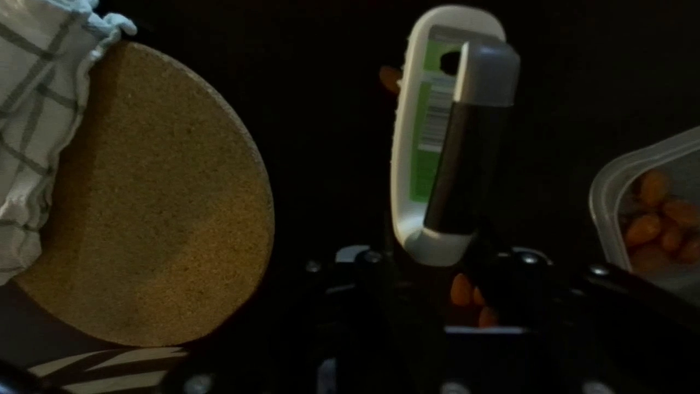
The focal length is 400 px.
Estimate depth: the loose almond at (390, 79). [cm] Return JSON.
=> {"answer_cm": 19.4}
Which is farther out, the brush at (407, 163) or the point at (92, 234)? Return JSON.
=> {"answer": "point at (92, 234)"}
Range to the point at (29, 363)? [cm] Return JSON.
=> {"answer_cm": 27.7}
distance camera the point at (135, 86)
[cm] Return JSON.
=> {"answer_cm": 20.4}
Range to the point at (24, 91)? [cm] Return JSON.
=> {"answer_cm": 18.4}
